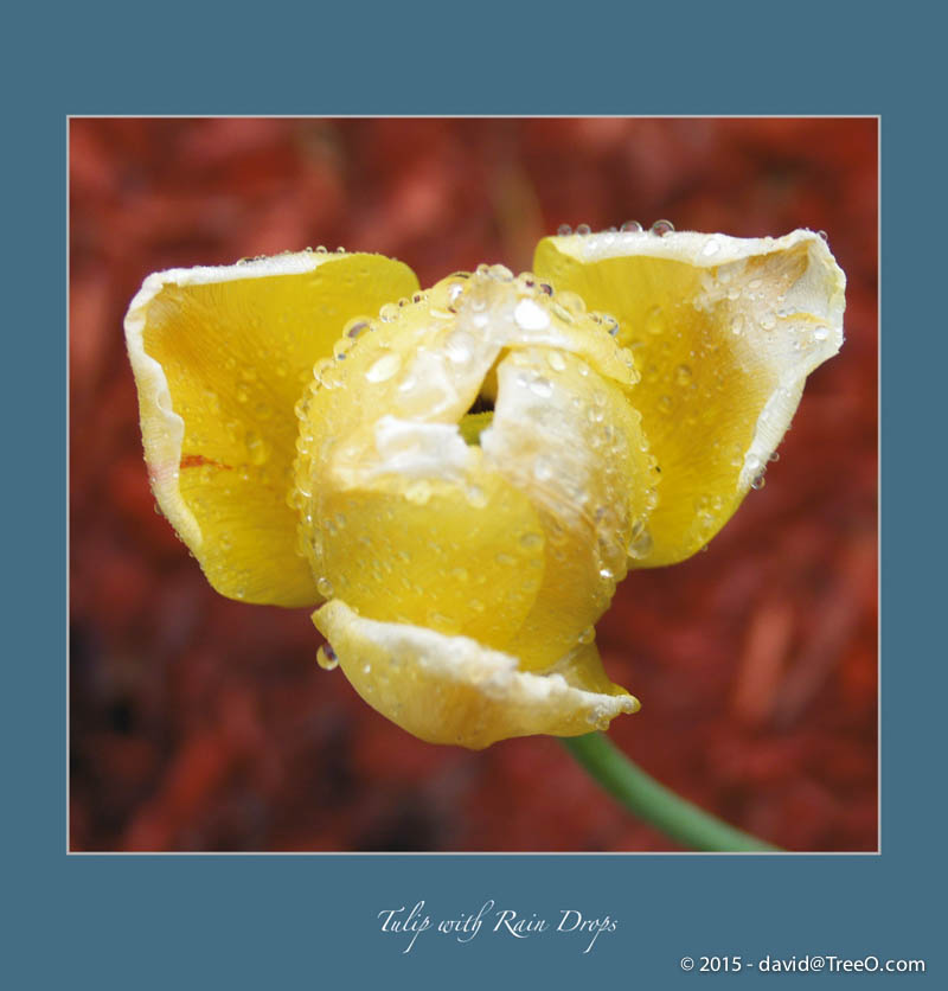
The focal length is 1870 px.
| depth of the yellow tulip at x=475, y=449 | 20.3 centimeters. |
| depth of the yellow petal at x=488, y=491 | 20.1 centimeters. |
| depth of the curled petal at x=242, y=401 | 23.1 centimeters. |
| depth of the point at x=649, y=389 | 22.9 centimeters. |
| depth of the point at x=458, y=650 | 19.7 centimeters. |
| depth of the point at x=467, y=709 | 19.9 centimeters. |
